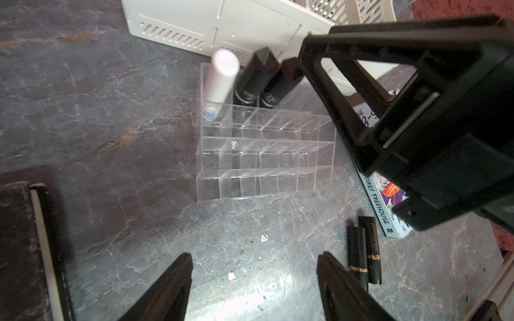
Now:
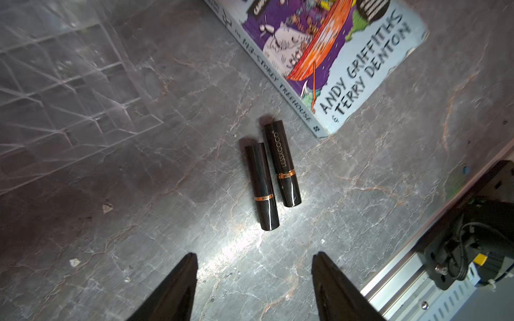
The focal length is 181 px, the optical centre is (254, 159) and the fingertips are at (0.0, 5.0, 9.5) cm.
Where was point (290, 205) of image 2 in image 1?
[374, 282]
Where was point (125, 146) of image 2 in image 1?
[285, 198]
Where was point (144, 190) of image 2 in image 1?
[288, 234]
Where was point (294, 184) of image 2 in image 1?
[378, 267]
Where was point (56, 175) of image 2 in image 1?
[244, 201]
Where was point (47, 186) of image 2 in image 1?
[237, 206]
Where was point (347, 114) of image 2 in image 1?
[410, 228]
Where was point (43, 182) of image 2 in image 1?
[235, 203]
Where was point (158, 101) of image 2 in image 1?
[308, 177]
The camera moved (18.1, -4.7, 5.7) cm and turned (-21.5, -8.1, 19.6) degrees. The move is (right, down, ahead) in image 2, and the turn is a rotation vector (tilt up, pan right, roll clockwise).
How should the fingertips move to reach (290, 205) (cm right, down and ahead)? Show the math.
Same point in image 1: (374, 282)
Lens distortion: small
With the camera's turn undone = (374, 282) rotated by (21.5, 8.1, -19.6) degrees = (419, 161)
Shift in x = 419 - 290 = 129 px
Pixels from centre = 419 - 254 = 165 px
Depth = (focal length * move right - pixels from centre * move ahead) / shift = (181 * 18.1 - 165 * 5.7) / 129 = (3276.1 - 940.5) / 129 = 2335.6 / 129 = 18.1 cm
Right of the camera ~ 3.6 cm
Down from the camera ~ 4.3 cm
Offset = (right, down, depth) - fingertips = (3.6, 4.3, 18.1) - (0.0, 5.0, 9.5) = (3.6, -0.7, 8.6) cm
Would the fingertips close on that exact spot? no
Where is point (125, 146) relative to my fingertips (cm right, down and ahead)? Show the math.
Same point in image 1: (285, 198)
Lens distortion: small
With the camera's turn undone = (285, 198) rotated by (21.5, 8.1, -19.6) degrees = (312, 113)
Shift in x = 312 - 125 = 187 px
Pixels from centre = 312 - 254 = 58 px
Depth = (focal length * move right - pixels from centre * move ahead) / shift = (181 * 18.1 - 58 * 5.7) / 187 = (3276.1 - 330.6) / 187 = 2945.5 / 187 = 15.8 cm
Right of the camera = (x - centre x) * depth / focal length = (125 - 254) * 15.8 / 181 = -11.3 cm
Down from the camera = (y - centre y) * depth / focal length = (146 - 159) * 15.8 / 181 = -1.1 cm
Offset = (right, down, depth) - fingertips = (-11.3, -1.1, 15.8) - (0.0, 5.0, 9.5) = (-11.3, -6.1, 6.3) cm
Would the fingertips close on that exact spot? no
